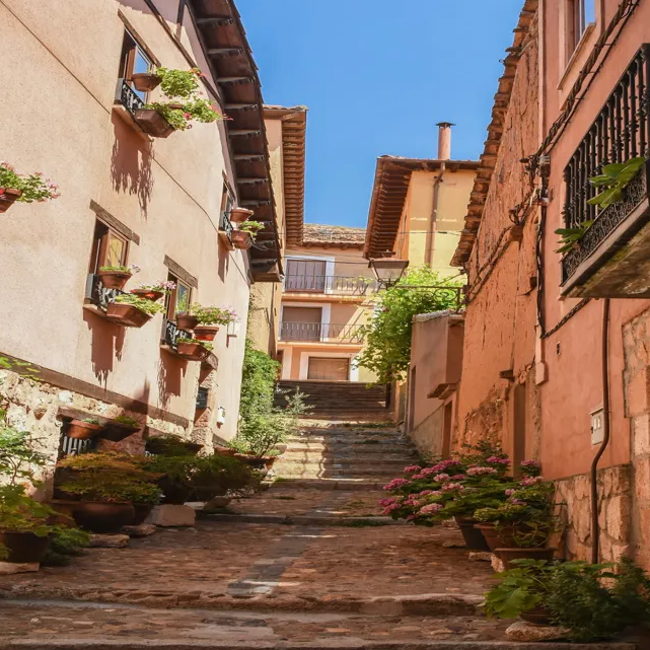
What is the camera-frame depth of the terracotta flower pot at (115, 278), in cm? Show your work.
Opposite edges: (98, 273), (131, 276)
Physical size across the view ≈ 36.7 cm
Size in pixels = √((131 − 98)² + (276 − 273)²) = 33 px
Focal length ≈ 950 px
Depth = focal length × physical size / size in pixels = 950 × 36.7 / 33 = 1056.5 cm
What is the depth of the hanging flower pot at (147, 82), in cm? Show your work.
Opposite edges: (130, 81), (161, 81)
Physical size across the view ≈ 36.5 cm
Size in pixels = 161 − 130 = 31 px
Depth = focal length × physical size / size in pixels = 950 × 36.5 / 31 = 1118.5 cm
